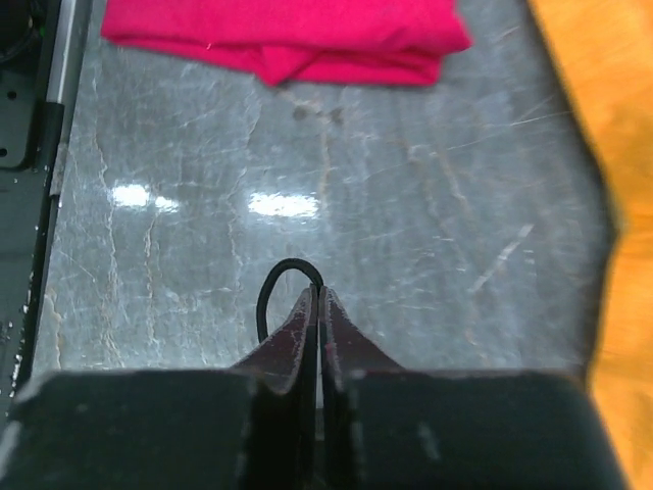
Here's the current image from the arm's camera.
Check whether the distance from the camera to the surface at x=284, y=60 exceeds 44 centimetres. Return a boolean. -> false
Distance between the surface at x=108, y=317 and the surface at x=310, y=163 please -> The segment joining the surface at x=108, y=317 and the surface at x=310, y=163 has a length of 17.3 centimetres.
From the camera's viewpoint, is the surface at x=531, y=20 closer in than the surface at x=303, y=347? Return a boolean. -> false
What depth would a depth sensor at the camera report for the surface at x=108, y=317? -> The surface at x=108, y=317 is at a depth of 26.5 centimetres.
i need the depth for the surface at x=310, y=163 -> From the viewpoint of this photo, the surface at x=310, y=163 is 28.4 centimetres away.
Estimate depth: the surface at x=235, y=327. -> In camera coordinates, the surface at x=235, y=327 has a depth of 26.9 centimetres.
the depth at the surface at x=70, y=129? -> The z-distance from the camera to the surface at x=70, y=129 is 27.8 centimetres.
